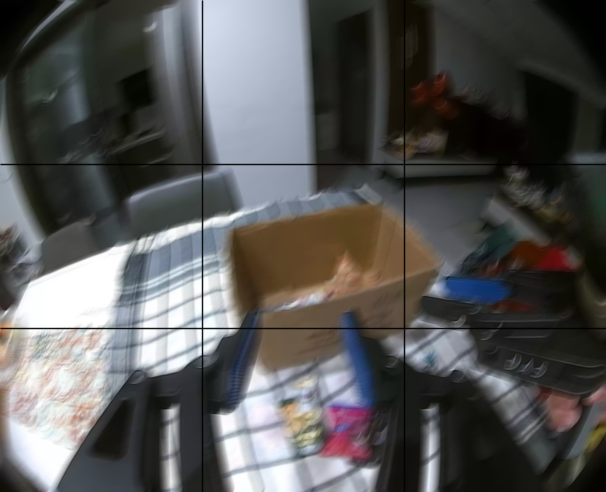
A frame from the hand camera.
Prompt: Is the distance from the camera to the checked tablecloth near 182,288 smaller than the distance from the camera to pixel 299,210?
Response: Yes

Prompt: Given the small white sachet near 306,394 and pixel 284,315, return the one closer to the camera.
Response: Pixel 284,315

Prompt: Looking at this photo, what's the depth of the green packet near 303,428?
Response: 23.1 centimeters

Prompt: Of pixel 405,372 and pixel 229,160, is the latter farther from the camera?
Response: Yes

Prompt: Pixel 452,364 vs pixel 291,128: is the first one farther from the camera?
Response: No

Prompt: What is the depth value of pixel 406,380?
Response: 6.7 centimeters

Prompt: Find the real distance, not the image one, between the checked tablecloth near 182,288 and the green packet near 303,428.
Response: 34.7 centimeters

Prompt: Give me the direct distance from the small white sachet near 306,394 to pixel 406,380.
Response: 24.0 centimeters

